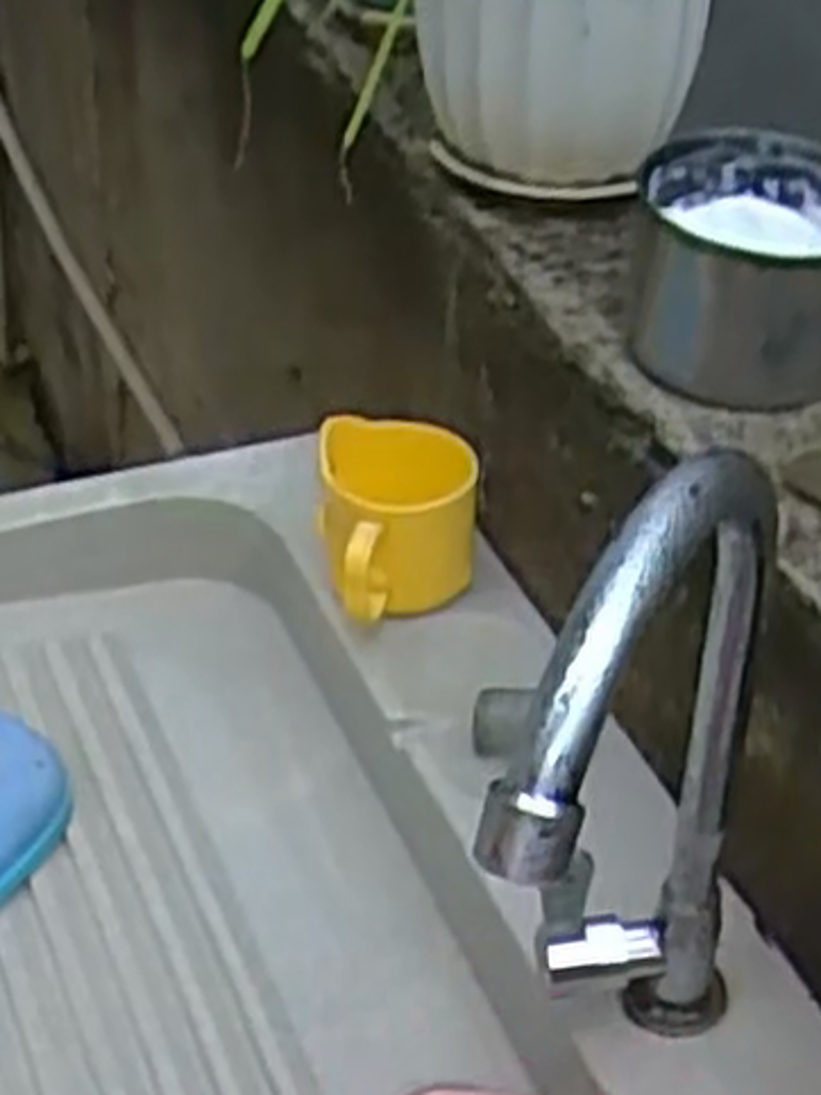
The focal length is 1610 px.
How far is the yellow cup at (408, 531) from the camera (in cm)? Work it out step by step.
Endpoints: (395, 418), (395, 618)
Physical size: about 9.7 cm
Size in pixels = 618 - 418 = 200 px
Distance = focal length * physical size / size in pixels = 1610 * 9.7 / 200 = 78.1 cm
